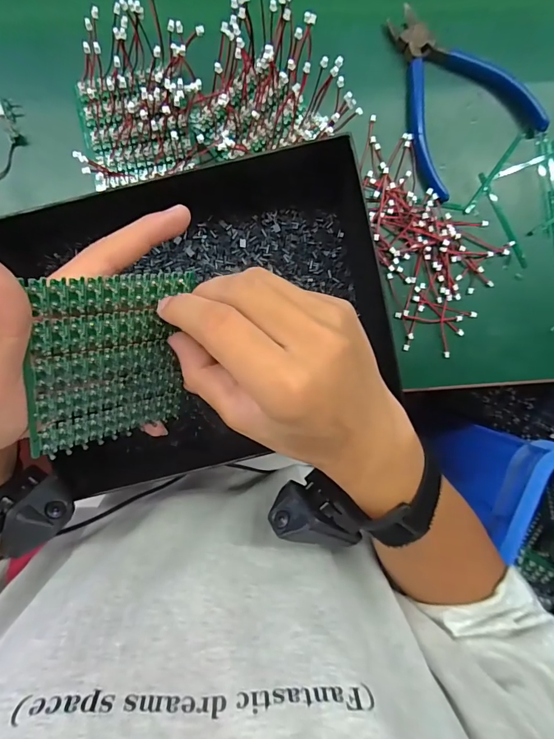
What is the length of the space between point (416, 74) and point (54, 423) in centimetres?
36.4

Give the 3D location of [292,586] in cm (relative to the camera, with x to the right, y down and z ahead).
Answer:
(1.0, 13.5, 25.7)

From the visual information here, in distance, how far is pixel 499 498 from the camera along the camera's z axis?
46.2 centimetres

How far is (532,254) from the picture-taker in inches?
13.90

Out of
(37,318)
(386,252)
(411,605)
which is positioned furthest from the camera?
(386,252)

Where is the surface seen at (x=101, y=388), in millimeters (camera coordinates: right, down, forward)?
(-88, 9, 201)

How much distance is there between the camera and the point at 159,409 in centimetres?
23.3

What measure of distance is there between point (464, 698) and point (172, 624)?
6.23 inches

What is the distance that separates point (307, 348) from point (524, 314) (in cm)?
28.6

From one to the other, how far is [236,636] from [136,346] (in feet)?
0.53

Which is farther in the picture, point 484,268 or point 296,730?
point 484,268

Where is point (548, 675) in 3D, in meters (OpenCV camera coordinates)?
(0.152, 0.172, 0.237)

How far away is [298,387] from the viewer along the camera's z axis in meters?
0.15

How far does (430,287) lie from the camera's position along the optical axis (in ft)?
1.14

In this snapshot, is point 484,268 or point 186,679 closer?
point 186,679

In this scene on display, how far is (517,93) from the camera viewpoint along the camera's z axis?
1.090ft

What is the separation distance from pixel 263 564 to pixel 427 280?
0.842ft

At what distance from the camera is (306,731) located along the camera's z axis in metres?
0.17

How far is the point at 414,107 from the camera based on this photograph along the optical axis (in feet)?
1.07

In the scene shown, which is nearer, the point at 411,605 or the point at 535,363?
the point at 411,605

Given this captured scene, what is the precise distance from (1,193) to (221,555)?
324 millimetres

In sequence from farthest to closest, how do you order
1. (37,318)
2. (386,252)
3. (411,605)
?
(386,252)
(411,605)
(37,318)

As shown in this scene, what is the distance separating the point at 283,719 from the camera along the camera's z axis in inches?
7.02
